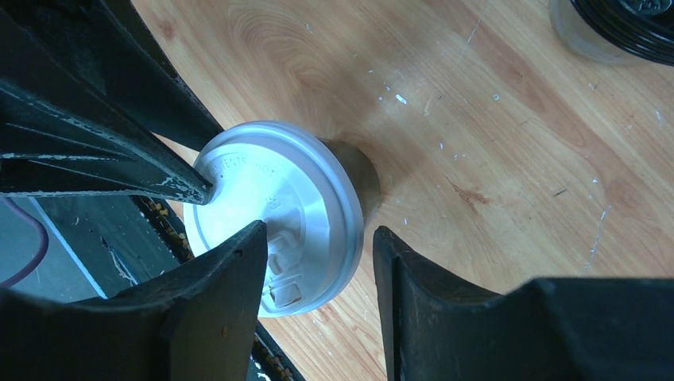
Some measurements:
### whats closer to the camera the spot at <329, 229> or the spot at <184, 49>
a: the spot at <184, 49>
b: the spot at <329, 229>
b

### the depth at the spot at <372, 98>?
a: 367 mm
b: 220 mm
b

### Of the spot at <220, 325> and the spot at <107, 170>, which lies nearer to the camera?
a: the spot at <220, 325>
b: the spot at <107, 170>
a

